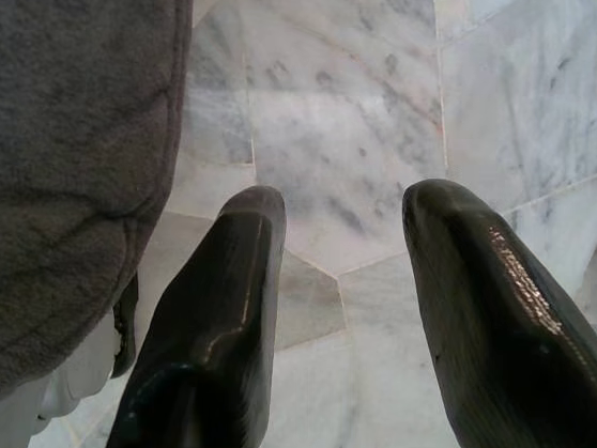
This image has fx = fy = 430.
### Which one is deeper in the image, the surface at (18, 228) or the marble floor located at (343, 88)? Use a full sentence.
Comparing how far the marble floor located at (343, 88) and the surface at (18, 228) are from the camera, the farther is the marble floor located at (343, 88).

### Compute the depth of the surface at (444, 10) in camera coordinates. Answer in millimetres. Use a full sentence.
The surface at (444, 10) is at a depth of 692 mm.

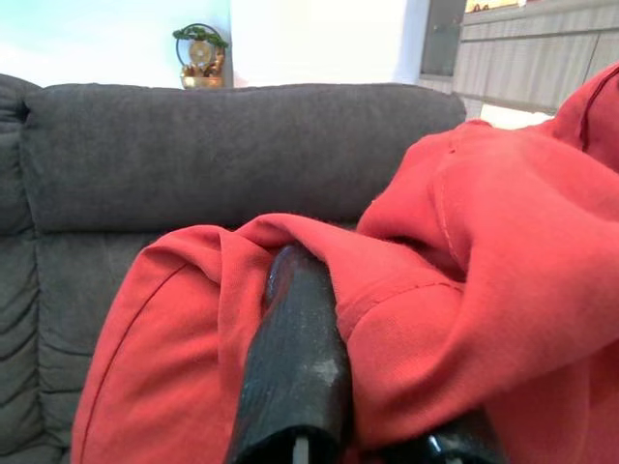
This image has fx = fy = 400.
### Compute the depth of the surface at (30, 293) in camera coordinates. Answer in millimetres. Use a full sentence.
The surface at (30, 293) is at a depth of 557 mm.

